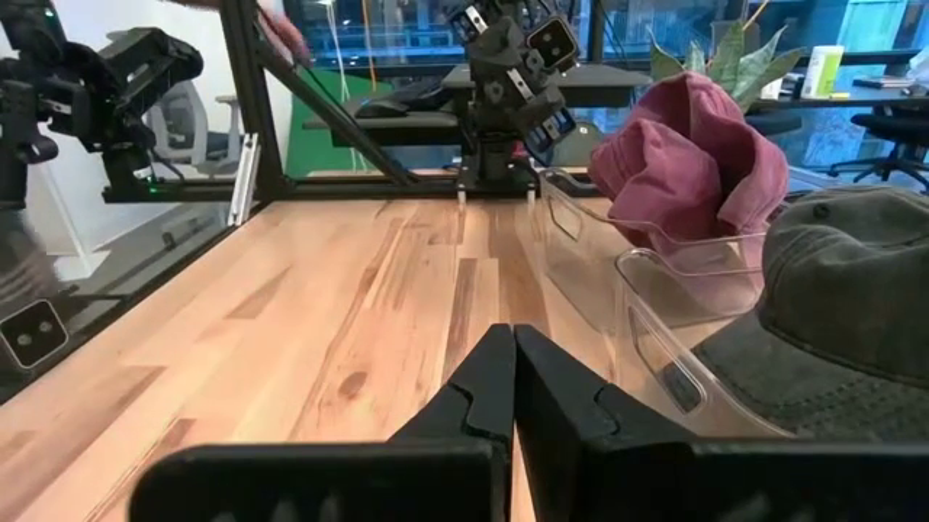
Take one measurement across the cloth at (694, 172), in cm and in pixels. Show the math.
Real size ≈ 11.8 cm
Endpoints: (628, 238), (744, 123)
Apparent size = √((744 − 628)² + (238 − 123)²) = 163 px
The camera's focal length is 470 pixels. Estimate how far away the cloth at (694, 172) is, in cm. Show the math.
Distance = focal length × real size ÷ apparent size = 470 × 11.8 ÷ 163 = 34.0 cm
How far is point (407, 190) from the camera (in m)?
0.750
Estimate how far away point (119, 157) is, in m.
0.747
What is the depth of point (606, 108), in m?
1.055
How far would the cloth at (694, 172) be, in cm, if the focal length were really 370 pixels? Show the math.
Distance = focal length × real size ÷ apparent size = 370 × 11.8 ÷ 163 = 26.8 cm
